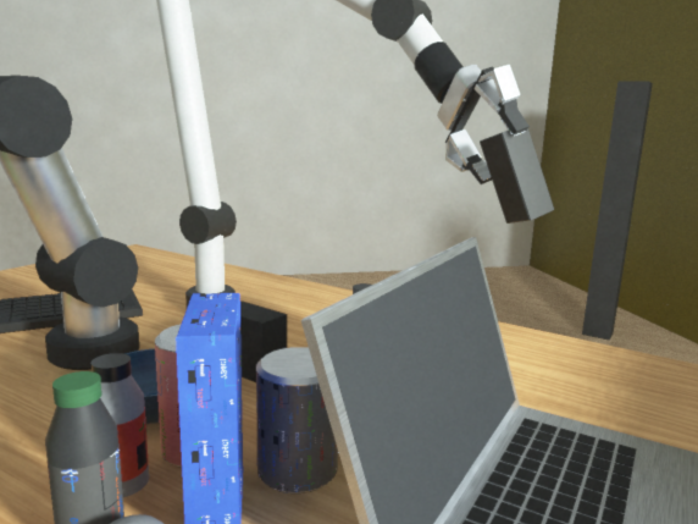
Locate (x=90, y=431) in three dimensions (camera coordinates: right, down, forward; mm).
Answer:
(-177, 117, 399)

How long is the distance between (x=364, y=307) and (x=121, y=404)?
223 mm

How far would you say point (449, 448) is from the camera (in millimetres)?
481

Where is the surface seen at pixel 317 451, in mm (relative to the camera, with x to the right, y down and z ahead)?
(-26, 163, 491)

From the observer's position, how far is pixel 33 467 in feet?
1.740

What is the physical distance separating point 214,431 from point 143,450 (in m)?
0.128

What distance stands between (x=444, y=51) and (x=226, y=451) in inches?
21.18

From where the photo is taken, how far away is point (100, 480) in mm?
407

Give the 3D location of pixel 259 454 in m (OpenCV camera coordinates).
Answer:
(-0.079, 0.171, 0.508)

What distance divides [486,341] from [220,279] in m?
0.495

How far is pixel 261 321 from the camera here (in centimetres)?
68.2

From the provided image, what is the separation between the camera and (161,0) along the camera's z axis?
85.2cm

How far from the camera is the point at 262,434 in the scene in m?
0.496

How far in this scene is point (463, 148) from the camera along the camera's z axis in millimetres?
739

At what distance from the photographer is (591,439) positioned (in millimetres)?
573

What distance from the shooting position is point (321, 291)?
1080 millimetres
